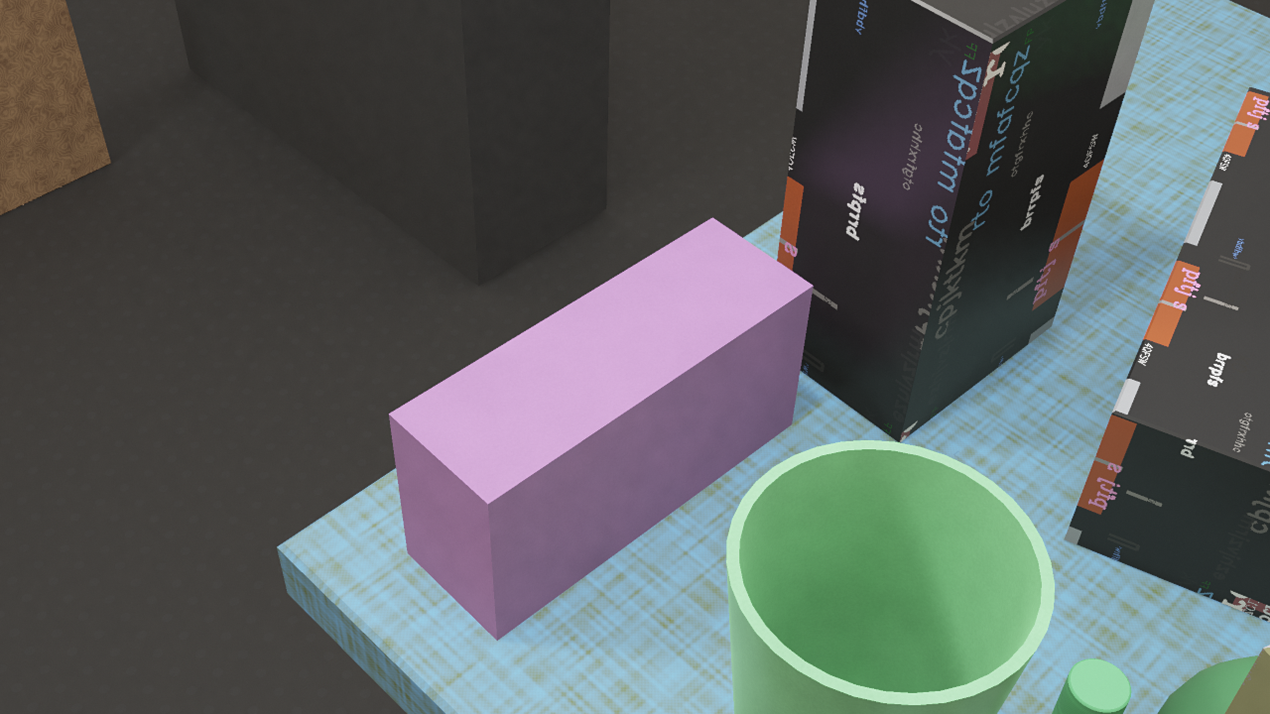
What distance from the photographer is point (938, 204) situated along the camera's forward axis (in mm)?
454

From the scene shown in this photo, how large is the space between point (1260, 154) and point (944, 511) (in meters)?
0.253

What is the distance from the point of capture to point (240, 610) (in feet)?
4.585

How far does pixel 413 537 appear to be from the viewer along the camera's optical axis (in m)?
0.475

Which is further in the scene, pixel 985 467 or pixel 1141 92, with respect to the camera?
pixel 1141 92

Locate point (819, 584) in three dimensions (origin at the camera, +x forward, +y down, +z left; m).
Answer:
(0.403, 0.062, -0.050)

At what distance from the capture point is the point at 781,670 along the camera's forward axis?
333 mm

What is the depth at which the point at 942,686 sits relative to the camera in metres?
0.405

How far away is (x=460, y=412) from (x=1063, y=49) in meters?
0.210

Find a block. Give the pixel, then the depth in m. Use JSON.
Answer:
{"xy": [598, 422], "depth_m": 0.438}

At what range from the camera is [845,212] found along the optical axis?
1.600ft

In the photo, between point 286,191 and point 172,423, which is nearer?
point 172,423

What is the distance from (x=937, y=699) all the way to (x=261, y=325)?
143.7 centimetres

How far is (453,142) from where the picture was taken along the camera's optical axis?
1.597m

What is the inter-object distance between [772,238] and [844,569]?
22.8 cm

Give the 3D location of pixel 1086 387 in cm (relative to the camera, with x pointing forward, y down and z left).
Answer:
(54.9, 1.1, -16.8)

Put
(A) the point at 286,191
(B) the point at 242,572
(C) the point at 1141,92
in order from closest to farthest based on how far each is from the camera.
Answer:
(C) the point at 1141,92, (B) the point at 242,572, (A) the point at 286,191

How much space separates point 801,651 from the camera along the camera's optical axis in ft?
1.377
